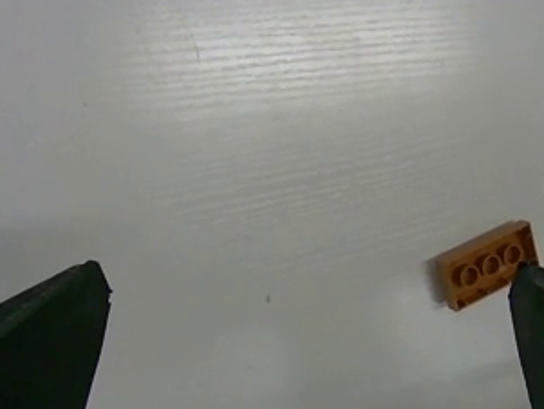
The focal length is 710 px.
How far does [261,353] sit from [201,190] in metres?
0.093

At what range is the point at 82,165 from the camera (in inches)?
13.19

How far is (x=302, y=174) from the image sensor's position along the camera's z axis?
0.371 m

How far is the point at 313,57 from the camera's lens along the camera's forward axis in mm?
365

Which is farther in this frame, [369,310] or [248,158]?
[369,310]

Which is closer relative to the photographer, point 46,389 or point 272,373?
point 46,389

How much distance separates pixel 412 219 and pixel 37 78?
0.683ft

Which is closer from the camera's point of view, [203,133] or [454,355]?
[203,133]

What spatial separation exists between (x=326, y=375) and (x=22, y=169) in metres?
0.190

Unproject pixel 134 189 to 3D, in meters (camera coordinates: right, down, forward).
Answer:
(-0.065, -0.007, 0.344)

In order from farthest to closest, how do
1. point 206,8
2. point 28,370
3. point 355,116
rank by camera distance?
point 355,116, point 206,8, point 28,370

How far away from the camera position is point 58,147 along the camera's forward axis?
33.1 centimetres

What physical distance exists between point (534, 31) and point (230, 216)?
21.3cm

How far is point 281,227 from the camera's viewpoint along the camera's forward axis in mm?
371

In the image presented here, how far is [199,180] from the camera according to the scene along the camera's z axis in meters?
0.354

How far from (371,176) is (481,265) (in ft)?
0.285

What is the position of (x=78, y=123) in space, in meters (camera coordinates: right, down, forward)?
(-0.088, -0.037, 0.332)

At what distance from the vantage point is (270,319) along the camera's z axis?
1.235ft

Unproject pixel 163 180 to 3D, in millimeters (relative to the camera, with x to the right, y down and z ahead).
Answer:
(-52, -12, 348)

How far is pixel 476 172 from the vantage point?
40.7 centimetres

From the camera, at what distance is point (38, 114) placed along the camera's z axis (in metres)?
0.326

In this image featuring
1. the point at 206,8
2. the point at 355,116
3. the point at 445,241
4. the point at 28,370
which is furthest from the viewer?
the point at 445,241

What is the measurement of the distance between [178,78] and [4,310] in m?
0.236
